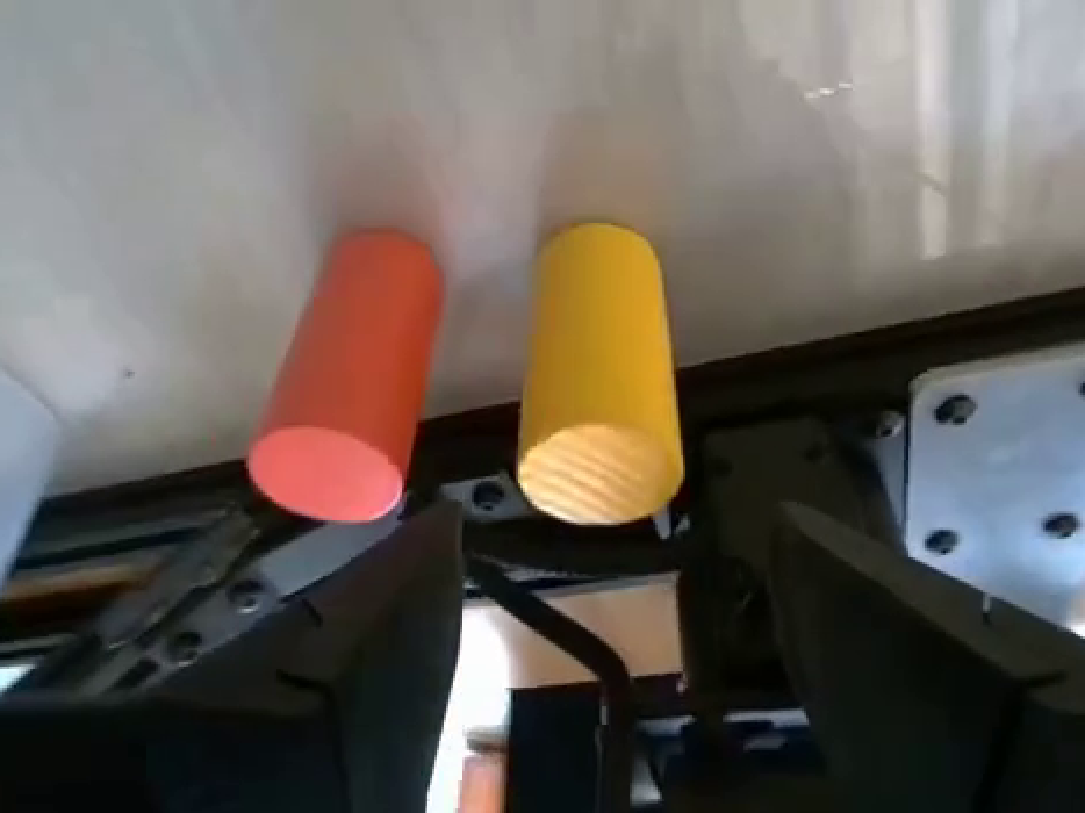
I'm about to grab the orange wooden cylinder at [351, 377]. How wide is it in cm? about 2.8 centimeters
What depth would a depth sensor at the camera report for the orange wooden cylinder at [351, 377] in cm? about 14.3 centimeters
how far away is the yellow wooden cylinder at [598, 365] from the camera in this shot
(Unit: cm) about 13.7 centimeters
Can you estimate how long the orange wooden cylinder at [351, 377] is in cm? about 6.6 centimeters
